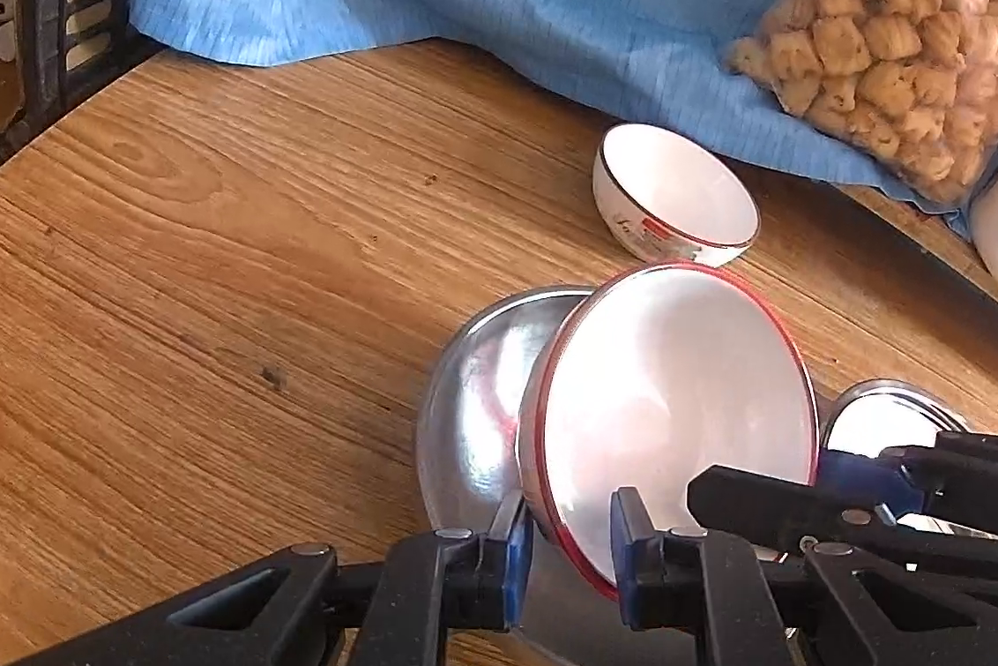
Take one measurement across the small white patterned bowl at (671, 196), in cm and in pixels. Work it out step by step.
True span ≈ 8.4 cm
Opposite edges: (593, 164), (752, 244)
Span in pixels = √((752 − 593)² + (244 − 164)²) = 178 px
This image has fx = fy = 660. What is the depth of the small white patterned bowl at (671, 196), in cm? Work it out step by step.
Distance from the camera = focal length × true span ÷ span in pixels = 660 × 8.4 ÷ 178 = 31.1 cm
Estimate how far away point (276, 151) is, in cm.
25.9
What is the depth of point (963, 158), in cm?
31.7
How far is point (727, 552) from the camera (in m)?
0.096
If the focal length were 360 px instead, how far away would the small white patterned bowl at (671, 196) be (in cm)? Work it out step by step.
Distance from the camera = focal length × true span ÷ span in pixels = 360 × 8.4 ÷ 178 = 17.0 cm
